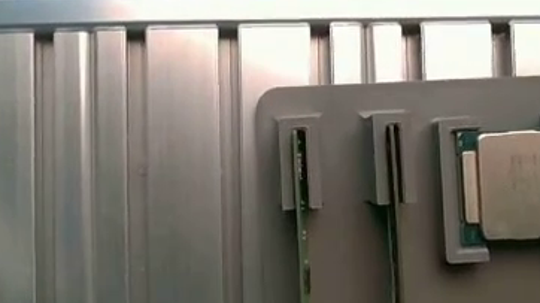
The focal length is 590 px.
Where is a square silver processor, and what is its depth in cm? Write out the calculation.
Position in the image: (527, 203)
Opposite edges: (521, 132), (528, 238)
Apparent span = √((528 − 521)² + (238 − 132)²) = 106 px
True span ≈ 4.2 cm
Distance from the camera = focal length × true span / apparent span = 590 × 4.2 / 106 = 23.4 cm
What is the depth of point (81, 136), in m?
0.25
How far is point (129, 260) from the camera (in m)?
0.25
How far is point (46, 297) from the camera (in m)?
0.25
